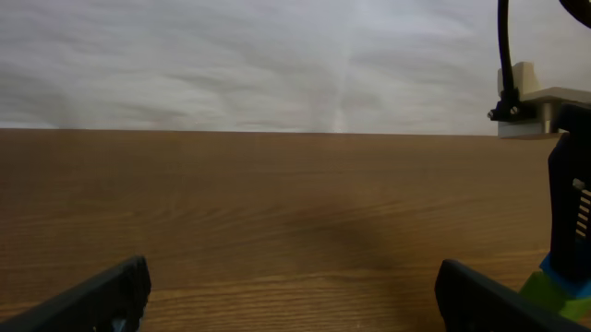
Is it pixel (320, 172) or pixel (367, 255) that's closer to the camera?
pixel (367, 255)
What's the length of the vector from pixel (197, 53) to pixel (350, 294)? I need it in cm. Leave out the unit.
47.9
Find the depth of pixel (91, 245). I need it in cm. Leave out the unit.
33.0
I need to know: is pixel (350, 294) nearer the camera than pixel (261, 57) is? Reply YES or NO.
YES
How much distance separates the camera from pixel (197, 53)? I need it in cm. Leave out the unit.
55.1
I want to know how far pixel (195, 237) is from the camera. I need it in cm. Leave out the unit.
35.7
